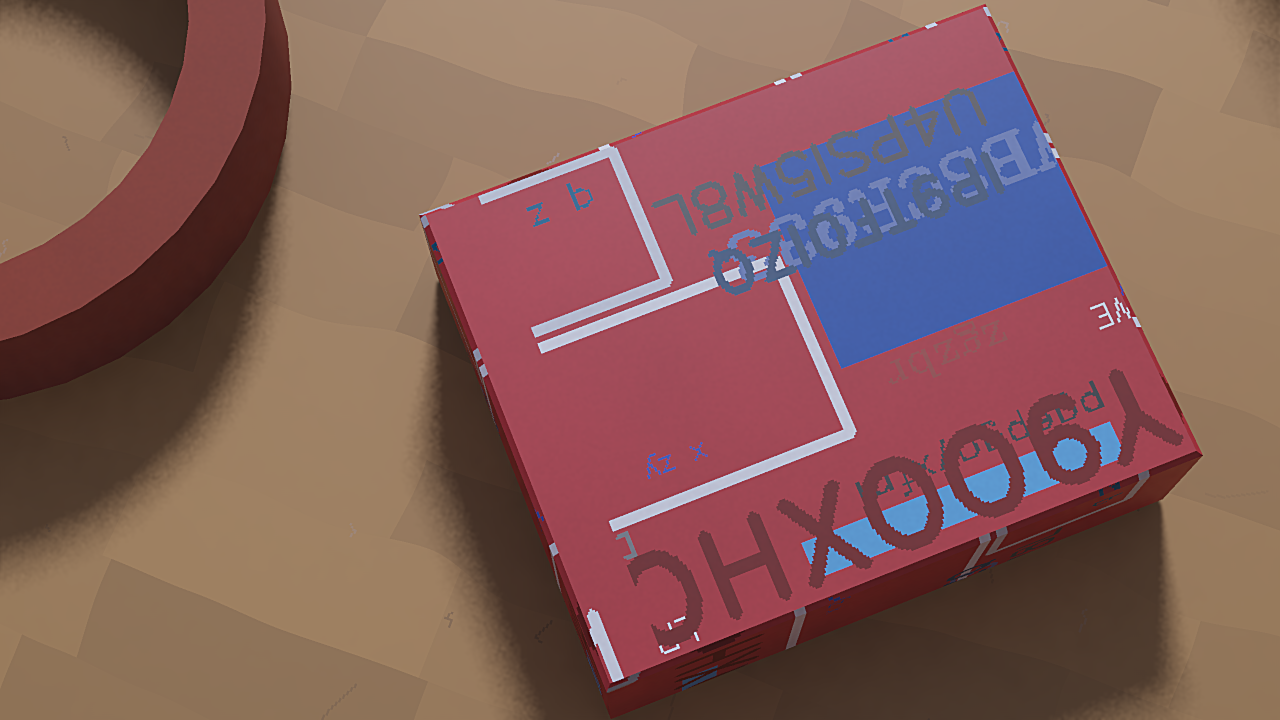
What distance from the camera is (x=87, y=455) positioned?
33.4cm

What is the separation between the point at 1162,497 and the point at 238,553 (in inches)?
5.21

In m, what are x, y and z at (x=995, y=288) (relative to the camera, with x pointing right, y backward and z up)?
(0.048, -0.312, 0.010)

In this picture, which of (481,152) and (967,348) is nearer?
(967,348)

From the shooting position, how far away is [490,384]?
0.309m

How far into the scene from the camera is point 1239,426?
1.096ft

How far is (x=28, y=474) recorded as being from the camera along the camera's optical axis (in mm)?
334

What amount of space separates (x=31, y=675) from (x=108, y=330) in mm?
50

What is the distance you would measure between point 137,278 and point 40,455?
34 millimetres

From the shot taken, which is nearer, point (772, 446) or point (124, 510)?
point (772, 446)

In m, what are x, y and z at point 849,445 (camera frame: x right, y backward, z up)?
(0.028, -0.306, -0.011)

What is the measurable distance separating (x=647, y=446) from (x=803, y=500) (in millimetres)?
22

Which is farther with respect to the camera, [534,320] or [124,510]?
[124,510]

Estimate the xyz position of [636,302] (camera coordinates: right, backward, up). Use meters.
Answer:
(0.000, -0.312, 0.008)

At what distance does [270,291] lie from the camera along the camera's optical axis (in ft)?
1.120

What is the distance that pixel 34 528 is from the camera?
33.1 cm

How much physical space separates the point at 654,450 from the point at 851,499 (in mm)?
27

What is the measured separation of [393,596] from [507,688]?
0.021m

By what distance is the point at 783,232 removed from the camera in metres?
0.314

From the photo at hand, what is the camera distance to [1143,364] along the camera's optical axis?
1.012 feet

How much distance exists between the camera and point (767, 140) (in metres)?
0.318
